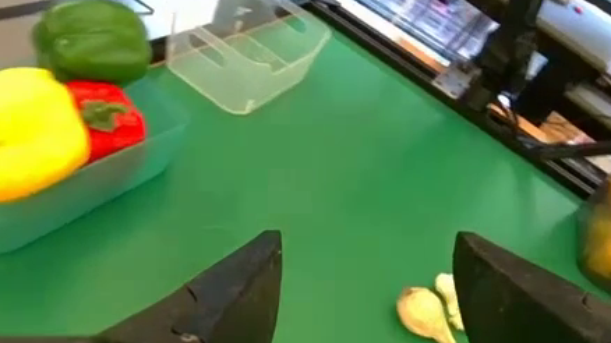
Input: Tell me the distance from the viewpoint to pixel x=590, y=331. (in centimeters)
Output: 5.9 cm
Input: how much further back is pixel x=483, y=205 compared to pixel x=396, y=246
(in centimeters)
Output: 12.9 cm
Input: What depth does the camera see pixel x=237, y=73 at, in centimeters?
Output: 51.1 cm
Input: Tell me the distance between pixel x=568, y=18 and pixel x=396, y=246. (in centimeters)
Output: 97.1 cm
